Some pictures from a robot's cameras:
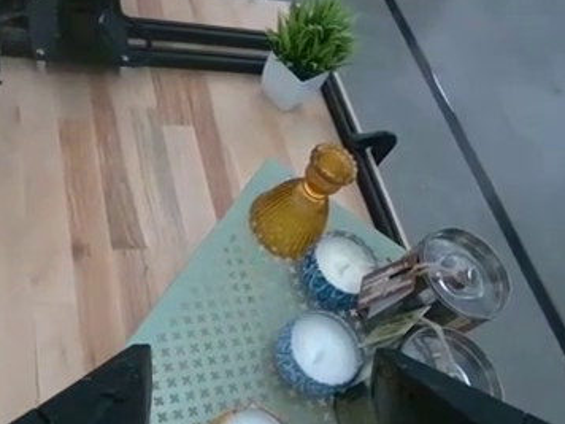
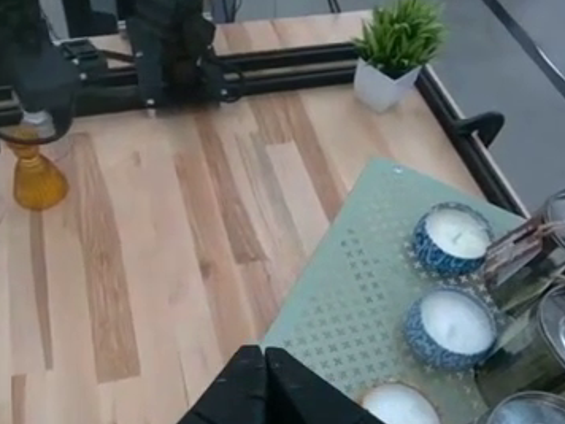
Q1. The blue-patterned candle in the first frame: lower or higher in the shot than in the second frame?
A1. lower

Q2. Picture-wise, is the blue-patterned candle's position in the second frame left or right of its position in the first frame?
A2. right

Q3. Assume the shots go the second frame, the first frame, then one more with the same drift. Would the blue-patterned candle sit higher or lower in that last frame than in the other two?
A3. lower

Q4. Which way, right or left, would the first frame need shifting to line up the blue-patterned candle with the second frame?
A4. right

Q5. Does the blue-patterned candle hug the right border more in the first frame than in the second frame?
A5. no

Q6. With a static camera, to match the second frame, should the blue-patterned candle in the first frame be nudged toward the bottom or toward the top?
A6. toward the top

